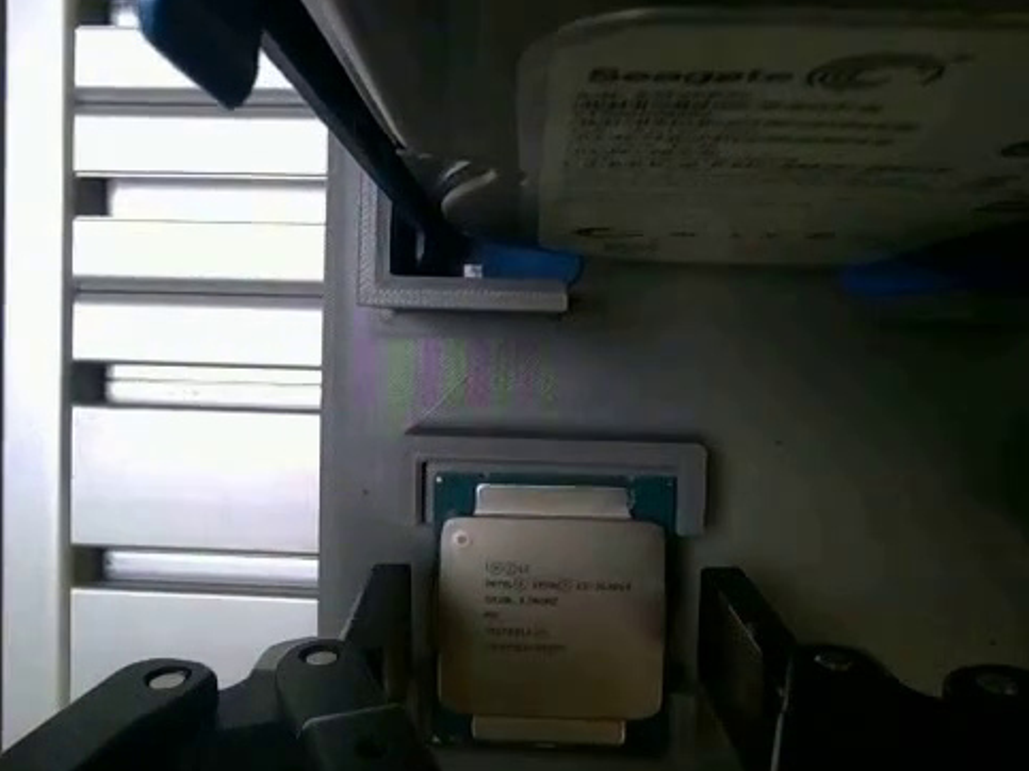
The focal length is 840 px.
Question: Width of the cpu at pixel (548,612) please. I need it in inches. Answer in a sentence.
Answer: The true width of the cpu at pixel (548,612) is 1.6 inches.

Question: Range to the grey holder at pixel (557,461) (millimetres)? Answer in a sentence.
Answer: In camera coordinates, the grey holder at pixel (557,461) has a depth of 155 millimetres.

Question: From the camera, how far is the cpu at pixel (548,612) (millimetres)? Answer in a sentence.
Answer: From the viewpoint of this photo, the cpu at pixel (548,612) is 150 millimetres away.

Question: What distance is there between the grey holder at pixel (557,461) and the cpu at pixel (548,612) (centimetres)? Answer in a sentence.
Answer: Between the grey holder at pixel (557,461) and the cpu at pixel (548,612), the distance is 2.7 centimetres.

